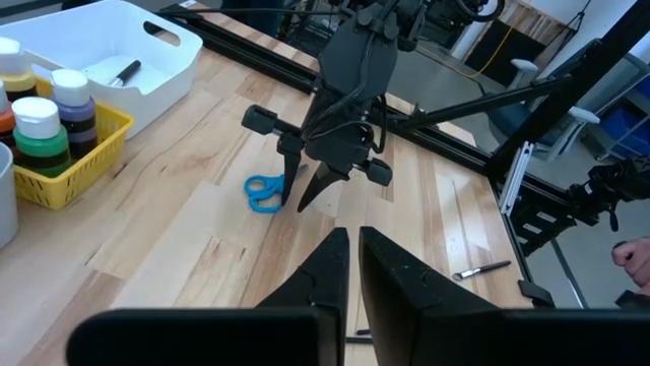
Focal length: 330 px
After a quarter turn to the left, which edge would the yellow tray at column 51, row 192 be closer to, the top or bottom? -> Bottom
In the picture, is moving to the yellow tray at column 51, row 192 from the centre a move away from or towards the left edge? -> Towards
